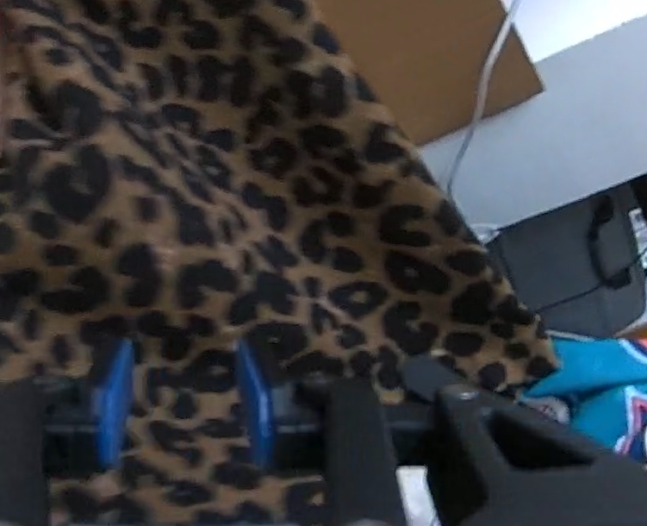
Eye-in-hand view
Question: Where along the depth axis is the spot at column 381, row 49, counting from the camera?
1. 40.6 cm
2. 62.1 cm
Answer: 2

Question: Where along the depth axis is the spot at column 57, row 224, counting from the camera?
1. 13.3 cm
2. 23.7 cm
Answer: 2

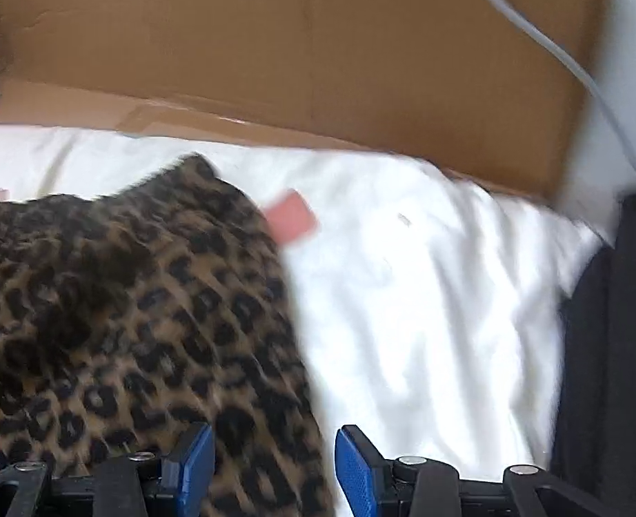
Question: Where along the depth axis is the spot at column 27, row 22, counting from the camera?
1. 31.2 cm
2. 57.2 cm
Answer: 2

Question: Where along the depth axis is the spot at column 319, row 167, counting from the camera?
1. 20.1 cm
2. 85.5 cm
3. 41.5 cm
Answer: 3

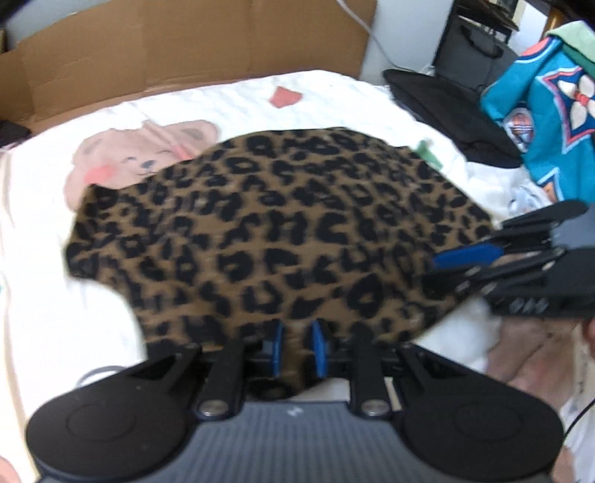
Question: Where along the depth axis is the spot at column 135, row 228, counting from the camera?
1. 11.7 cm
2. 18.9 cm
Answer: 2

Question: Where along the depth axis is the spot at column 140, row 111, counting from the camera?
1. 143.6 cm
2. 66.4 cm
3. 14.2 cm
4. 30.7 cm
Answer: 4

